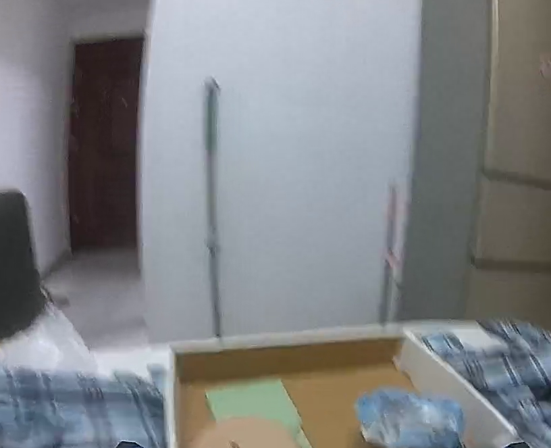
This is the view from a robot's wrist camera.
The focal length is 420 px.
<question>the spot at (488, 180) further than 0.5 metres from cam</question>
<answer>yes</answer>
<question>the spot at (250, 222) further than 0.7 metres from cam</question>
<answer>yes</answer>
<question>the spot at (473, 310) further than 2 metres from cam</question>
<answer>no</answer>
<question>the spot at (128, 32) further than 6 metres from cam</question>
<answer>no</answer>
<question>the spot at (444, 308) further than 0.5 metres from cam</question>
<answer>yes</answer>
